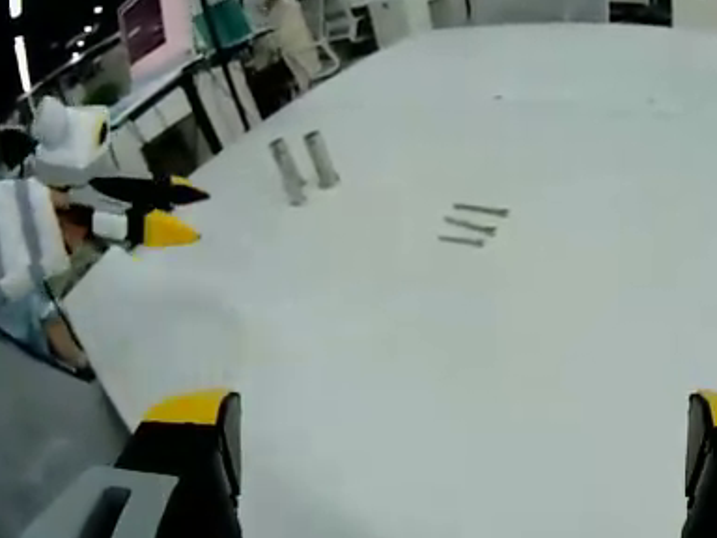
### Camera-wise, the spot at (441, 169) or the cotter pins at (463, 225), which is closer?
The cotter pins at (463, 225).

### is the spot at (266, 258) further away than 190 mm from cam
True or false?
True.

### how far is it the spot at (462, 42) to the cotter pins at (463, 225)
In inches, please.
29.1 in.

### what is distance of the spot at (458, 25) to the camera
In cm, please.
337.6 cm.

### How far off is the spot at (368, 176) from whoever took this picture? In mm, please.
440 mm.

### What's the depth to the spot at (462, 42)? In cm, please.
83.2 cm.

